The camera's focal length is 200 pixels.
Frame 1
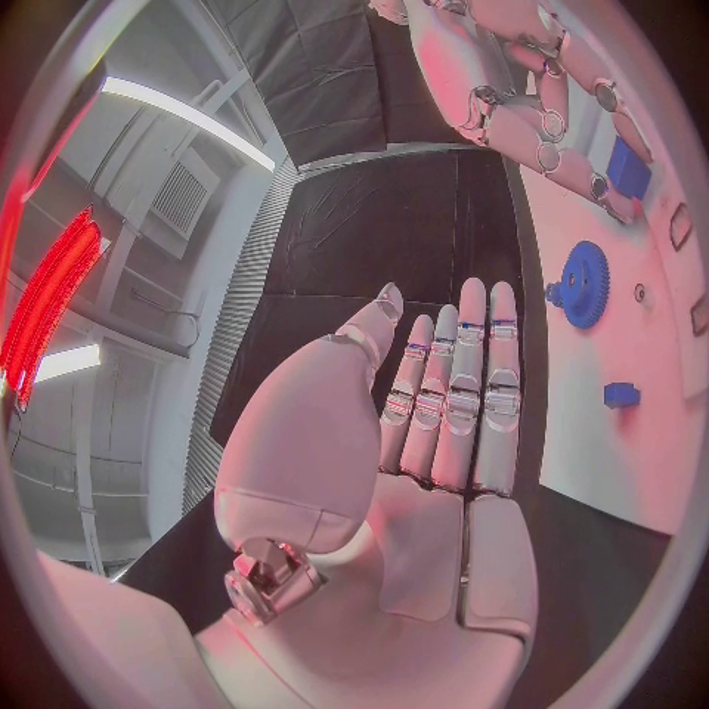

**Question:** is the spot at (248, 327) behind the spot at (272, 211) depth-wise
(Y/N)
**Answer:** N

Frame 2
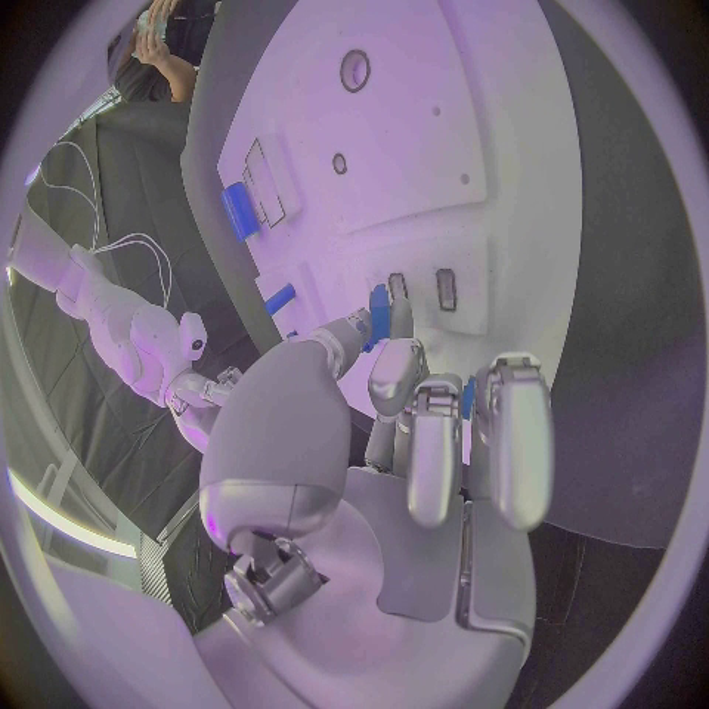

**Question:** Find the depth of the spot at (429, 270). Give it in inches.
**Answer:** 4.7 inches

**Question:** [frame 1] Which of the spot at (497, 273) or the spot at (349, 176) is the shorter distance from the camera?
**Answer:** The spot at (497, 273)

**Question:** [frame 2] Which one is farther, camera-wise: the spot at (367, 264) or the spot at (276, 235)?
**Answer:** The spot at (276, 235)

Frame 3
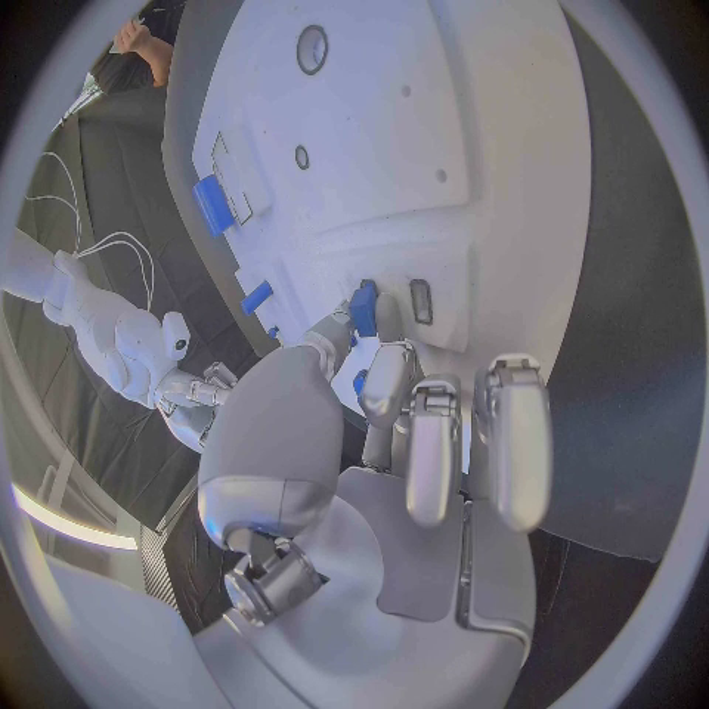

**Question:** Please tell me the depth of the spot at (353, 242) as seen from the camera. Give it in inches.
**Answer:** 4.8 inches

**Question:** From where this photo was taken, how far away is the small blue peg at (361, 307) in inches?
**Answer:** 4.5 inches

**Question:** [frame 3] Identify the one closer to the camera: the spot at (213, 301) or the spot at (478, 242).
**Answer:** The spot at (478, 242)

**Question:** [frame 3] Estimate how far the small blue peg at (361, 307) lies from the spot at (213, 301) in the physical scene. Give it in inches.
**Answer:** 43.4 inches

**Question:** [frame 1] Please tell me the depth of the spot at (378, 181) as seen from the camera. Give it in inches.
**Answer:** 35.6 inches

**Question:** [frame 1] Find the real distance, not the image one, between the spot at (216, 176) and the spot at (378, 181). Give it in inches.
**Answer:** 72.7 inches

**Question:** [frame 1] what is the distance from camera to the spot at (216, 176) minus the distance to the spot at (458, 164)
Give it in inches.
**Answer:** 26.8 inches

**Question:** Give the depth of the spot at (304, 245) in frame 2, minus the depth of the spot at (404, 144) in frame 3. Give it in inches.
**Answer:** 5.1 inches

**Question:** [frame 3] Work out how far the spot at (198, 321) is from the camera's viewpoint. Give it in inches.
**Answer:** 32.3 inches

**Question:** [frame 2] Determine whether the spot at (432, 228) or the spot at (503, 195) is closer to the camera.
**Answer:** The spot at (503, 195)

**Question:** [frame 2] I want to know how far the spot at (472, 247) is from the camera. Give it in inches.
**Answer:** 3.7 inches

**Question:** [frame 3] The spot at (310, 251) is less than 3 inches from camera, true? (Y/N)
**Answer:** N

